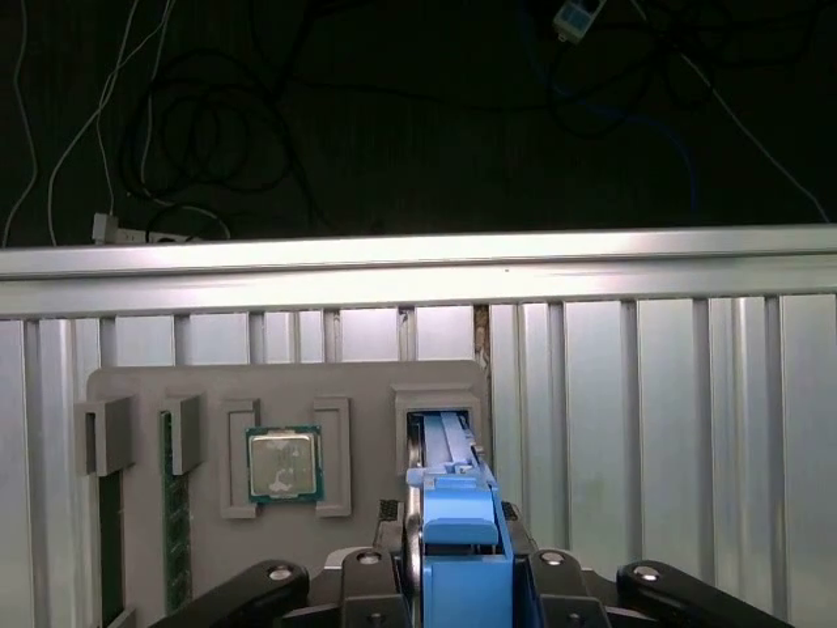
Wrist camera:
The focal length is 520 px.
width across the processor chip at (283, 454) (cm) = 3.5
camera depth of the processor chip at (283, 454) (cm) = 25.4
